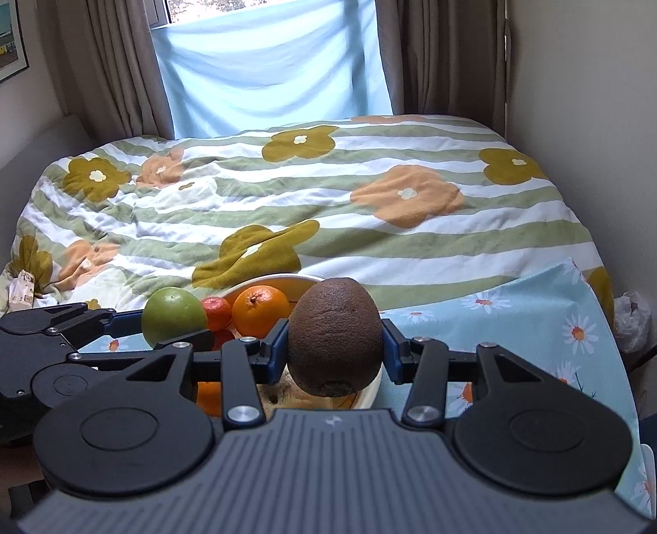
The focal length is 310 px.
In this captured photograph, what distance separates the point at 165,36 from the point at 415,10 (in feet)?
3.85

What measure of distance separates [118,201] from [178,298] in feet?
3.36

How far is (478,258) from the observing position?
57.9 cm

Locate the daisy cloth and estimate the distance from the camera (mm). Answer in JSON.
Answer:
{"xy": [534, 312], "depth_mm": 288}

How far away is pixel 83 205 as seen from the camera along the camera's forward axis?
0.86 meters

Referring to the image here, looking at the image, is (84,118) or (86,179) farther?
(84,118)

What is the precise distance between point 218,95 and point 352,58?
688 mm

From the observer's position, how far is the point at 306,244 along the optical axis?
646mm

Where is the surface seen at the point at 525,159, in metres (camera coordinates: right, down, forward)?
(0.629, -0.307, 0.819)

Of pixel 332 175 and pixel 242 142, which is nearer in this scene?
pixel 332 175

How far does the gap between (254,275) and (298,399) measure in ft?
1.47

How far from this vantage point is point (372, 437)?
51 millimetres

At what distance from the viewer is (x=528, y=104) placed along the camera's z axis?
92.2 cm

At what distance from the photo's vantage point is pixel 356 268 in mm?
611

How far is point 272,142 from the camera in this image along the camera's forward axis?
1.05 m

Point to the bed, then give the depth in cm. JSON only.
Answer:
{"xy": [370, 185], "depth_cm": 81.5}

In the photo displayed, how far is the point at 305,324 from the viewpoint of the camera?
0.402 feet

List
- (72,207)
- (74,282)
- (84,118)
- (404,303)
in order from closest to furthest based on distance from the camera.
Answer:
(404,303) < (74,282) < (72,207) < (84,118)

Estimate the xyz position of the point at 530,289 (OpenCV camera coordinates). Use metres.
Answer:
(0.248, 0.045, 0.322)

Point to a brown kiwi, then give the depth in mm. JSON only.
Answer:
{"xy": [335, 333], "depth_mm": 117}
